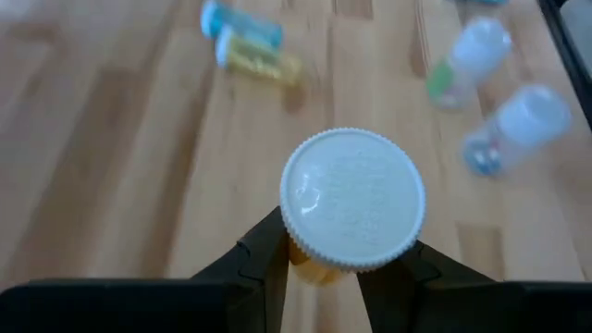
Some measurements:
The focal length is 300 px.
Which one is less deep in the scene, the yellow bottle at column 245, row 55 or the white cap at column 352, row 192?
the white cap
Not the length, the width: how wide is the yellow bottle at column 245, row 55, in millimeters?
24mm
How wide is the white cap at column 352, row 192 from the gripper's point of view, in millimeters?
31mm
how long is the thing, the yellow bottle at column 245, row 55
[millimeters]
69mm
How far away from the viewer does the blue bottle at column 255, row 29 sit, in millimeters?
238mm
